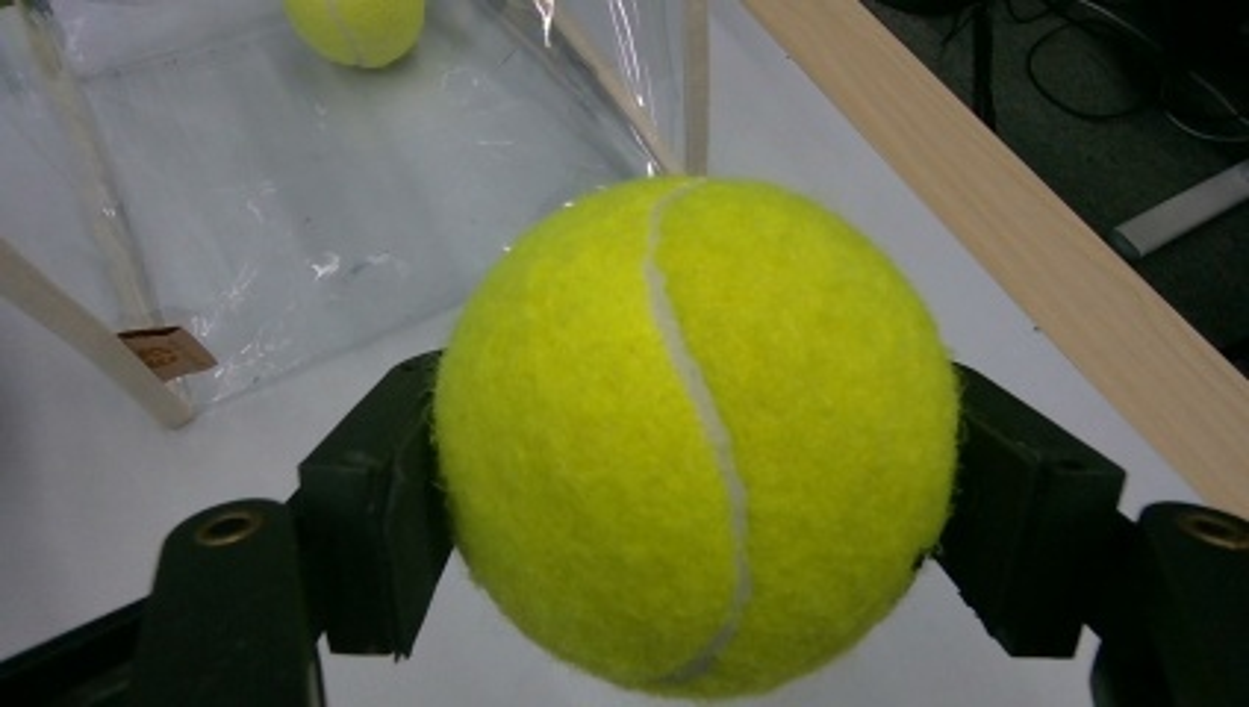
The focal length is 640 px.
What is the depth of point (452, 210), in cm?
30.2
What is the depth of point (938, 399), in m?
0.07
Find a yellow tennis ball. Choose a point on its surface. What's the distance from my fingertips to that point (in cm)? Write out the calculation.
Where the fingertips would meet: at (674, 390), depth: about 11.2 cm
Yellow tennis ball: at (696, 399), depth: about 6.3 cm
Ahead = object depth - fingertip depth = 6.3 - 11.2 = -4.9 cm
Right of the fingertips: about -0.2 cm
Down from the fingertips: about -0.2 cm
Straight-line distance = sqrt(ahead^2 + right^2 + down^2) = sqrt((-4.9)^2 + (-0.2)^2 + (-0.2)^2) = 4.9 cm
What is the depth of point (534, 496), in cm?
6.7
